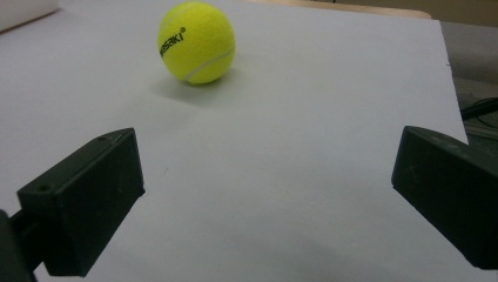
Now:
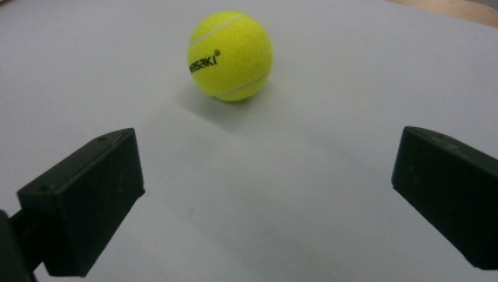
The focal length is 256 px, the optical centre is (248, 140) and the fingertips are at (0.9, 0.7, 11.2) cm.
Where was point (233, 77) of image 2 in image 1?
[199, 51]
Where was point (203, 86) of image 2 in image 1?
[173, 67]
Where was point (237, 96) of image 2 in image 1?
[206, 75]
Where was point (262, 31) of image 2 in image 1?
[222, 14]
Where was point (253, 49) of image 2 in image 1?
[214, 26]
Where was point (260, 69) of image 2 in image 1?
[223, 45]
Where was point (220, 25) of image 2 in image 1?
[183, 8]
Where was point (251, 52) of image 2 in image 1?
[213, 28]
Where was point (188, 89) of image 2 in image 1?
[162, 80]
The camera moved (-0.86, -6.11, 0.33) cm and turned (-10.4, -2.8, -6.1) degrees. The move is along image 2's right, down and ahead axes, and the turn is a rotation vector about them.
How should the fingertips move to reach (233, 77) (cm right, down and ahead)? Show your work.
In image 1: (199, 51)
Lens distortion: small
Corrected for the turn = (199, 51) rotated by (10.4, 2.8, 6.1) degrees = (221, -9)
Disparity in y = -9 - 77 = -86 px
Pixels from centre = -9 - 140 = -149 px
Depth = (focal length * move down - pixels from centre * move ahead) / disparity = (256 * (-6.11) - (-149) * 0.33) / (-86) = (-1564.16 - (-49.17)) / (-86) = -1514.99 / (-86) = 17.6 cm
Right of the camera = (x - centre x) * depth / focal length = (233 - 248) * 17.6 / 256 = -1.0 cm
Down from the camera = (y - centre y) * depth / focal length = (77 - 140) * 17.6 / 256 = -4.3 cm
From the fingertips = (right, down, depth) - fingertips = (-1.0, -4.3, 17.6) - (0.9, 0.7, 11.2) = (-1.9, -5.0, 6.4) cm
Between the fingers? no
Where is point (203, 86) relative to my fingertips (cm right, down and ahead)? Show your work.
In image 1: (173, 67)
Lens distortion: small
Corrected for the turn = (173, 67) rotated by (10.4, 2.8, 6.1) degrees = (193, 7)
Disparity in y = 7 - 86 = -79 px
Pixels from centre = 7 - 140 = -133 px
Depth = (focal length * move down - pixels from centre * move ahead) / disparity = (256 * (-6.11) - (-133) * 0.33) / (-79) = (-1564.16 - (-43.89)) / (-79) = -1520.27 / (-79) = 19.2 cm
Right of the camera = (x - centre x) * depth / focal length = (203 - 248) * 19.2 / 256 = -3.4 cm
Down from the camera = (y - centre y) * depth / focal length = (86 - 140) * 19.2 / 256 = -4.0 cm
From the fingertips = (right, down, depth) - fingertips = (-3.4, -4.0, 19.2) - (0.9, 0.7, 11.2) = (-4.3, -4.7, 8.0) cm
Between the fingers? no
